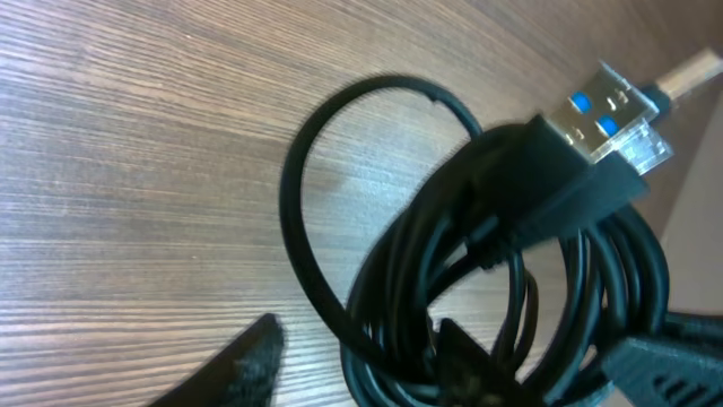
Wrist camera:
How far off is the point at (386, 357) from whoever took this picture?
11.3cm
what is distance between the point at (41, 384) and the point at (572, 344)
29.7cm
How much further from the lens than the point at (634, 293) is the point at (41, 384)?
10.9cm
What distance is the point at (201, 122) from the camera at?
23.2cm
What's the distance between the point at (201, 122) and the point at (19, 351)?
17.2cm
